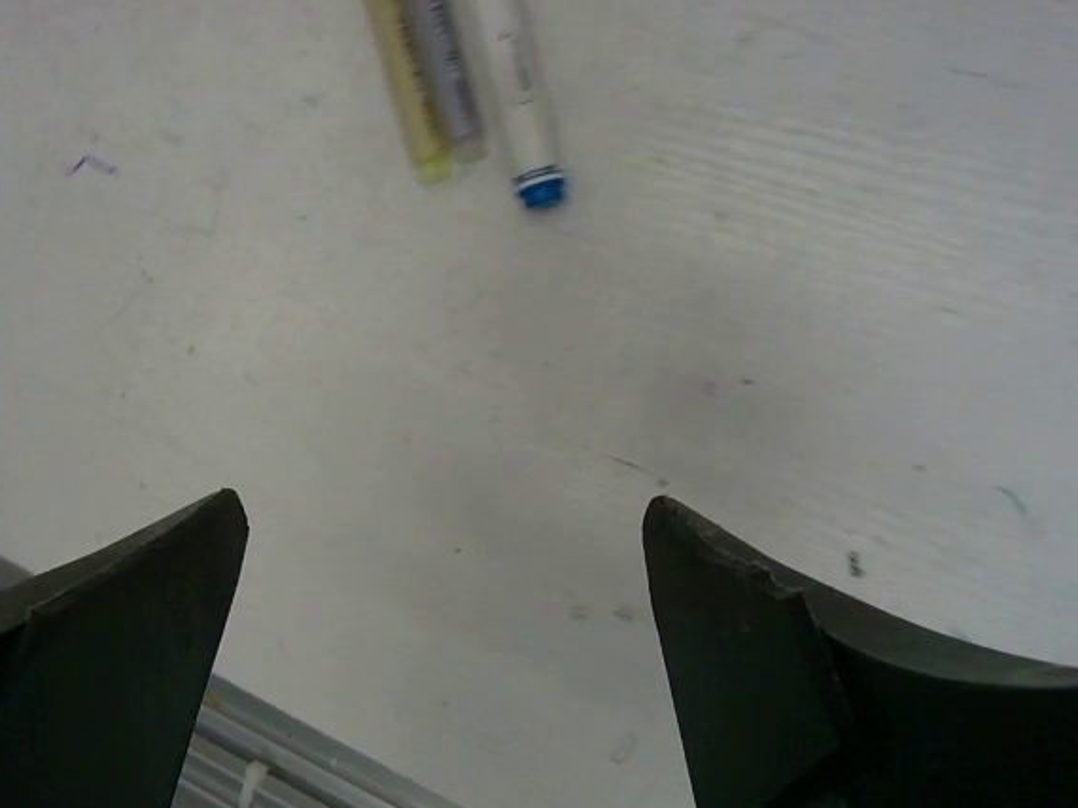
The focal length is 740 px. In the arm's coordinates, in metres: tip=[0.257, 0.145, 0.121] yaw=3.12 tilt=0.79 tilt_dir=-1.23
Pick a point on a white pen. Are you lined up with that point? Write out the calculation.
White pen: pixel (534, 137)
Going straight down, the gripper lands at: (562, 434)
Gap right in the image ≈ -0.010 m
Gap up in the image ≈ 0.094 m
Image right, in the arm's axes = (cos(yaw), sin(yaw)) = (cos(3.12), sin(3.12)) = (-1.000, 0.022)
Image up, in the arm's axes = (-sin(yaw), cos(yaw)) = (-0.022, -1.000)
Move = gap right * image right + gap up * image up = -0.010 * (-1.000, 0.022) + 0.094 * (-0.022, -1.000) = (0.008, -0.094) m
Goal = tip + move = (0.257, 0.145) + (0.008, -0.094) = (0.265, 0.051) m
Length of the move = sqrt(0.008^2 + (-0.094)^2) = 0.094 m
Lined up (within 0.02 m)? 0.094 >= 0.02, so no
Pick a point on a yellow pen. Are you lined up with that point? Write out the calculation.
Yellow pen: pixel (428, 146)
Going straight down, the gripper lands at: (562, 434)
Gap right in the image ≈ -0.043 m
Gap up in the image ≈ 0.092 m
Image right, in the arm's axes = (cos(yaw), sin(yaw)) = (cos(3.12), sin(3.12)) = (-1.000, 0.022)
Image up, in the arm's axes = (-sin(yaw), cos(yaw)) = (-0.022, -1.000)
Move = gap right * image right + gap up * image up = -0.043 * (-1.000, 0.022) + 0.092 * (-0.022, -1.000) = (0.041, -0.093) m
Goal = tip + move = (0.257, 0.145) + (0.041, -0.093) = (0.298, 0.052) m
Length of the move = sqrt(0.041^2 + (-0.093)^2) = 0.102 m
Lined up (within 0.02 m)? 0.102 >= 0.02, so no
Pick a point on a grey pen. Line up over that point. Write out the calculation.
Grey pen: pixel (428, 4)
Going straight down, the gripper lands at: (562, 434)
Gap right in the image ≈ -0.042 m
Gap up in the image ≈ 0.134 m
Image right, in the arm's axes = (cos(yaw), sin(yaw)) = (cos(3.12), sin(3.12)) = (-1.000, 0.022)
Image up, in the arm's axes = (-sin(yaw), cos(yaw)) = (-0.022, -1.000)
Move = gap right * image right + gap up * image up = -0.042 * (-1.000, 0.022) + 0.134 * (-0.022, -1.000) = (0.039, -0.135) m
Goal = tip + move = (0.257, 0.145) + (0.039, -0.135) = (0.296, 0.010) m
Length of the move = sqrt(0.039^2 + (-0.135)^2) = 0.141 m
Lined up before moving (within 0.02 m)? 0.141 >= 0.02, so no
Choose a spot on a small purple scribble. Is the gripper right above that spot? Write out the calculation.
Small purple scribble: pixel (87, 159)
Going straight down, the gripper lands at: (562, 434)
Gap right in the image ≈ -0.192 m
Gap up in the image ≈ 0.099 m
Image right, in the arm's axes = (cos(yaw), sin(yaw)) = (cos(3.12), sin(3.12)) = (-1.000, 0.022)
Image up, in the arm's axes = (-sin(yaw), cos(yaw)) = (-0.022, -1.000)
Move = gap right * image right + gap up * image up = -0.192 * (-1.000, 0.022) + 0.099 * (-0.022, -1.000) = (0.190, -0.103) m
Goal = tip + move = (0.257, 0.145) + (0.190, -0.103) = (0.447, 0.042) m
Length of the move = sqrt(0.190^2 + (-0.103)^2) = 0.216 m
Lined up (within 0.02 m)? 0.216 >= 0.02, so no
